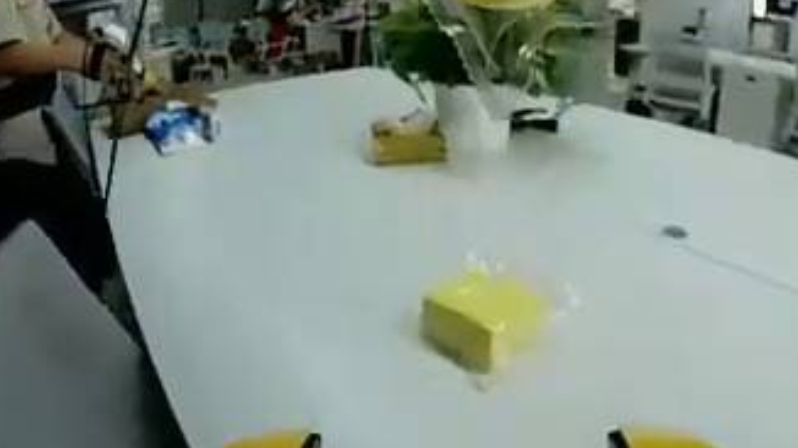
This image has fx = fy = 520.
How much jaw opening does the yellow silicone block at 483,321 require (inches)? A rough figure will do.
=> 4 in
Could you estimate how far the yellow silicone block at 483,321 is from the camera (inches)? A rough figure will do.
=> 16 in
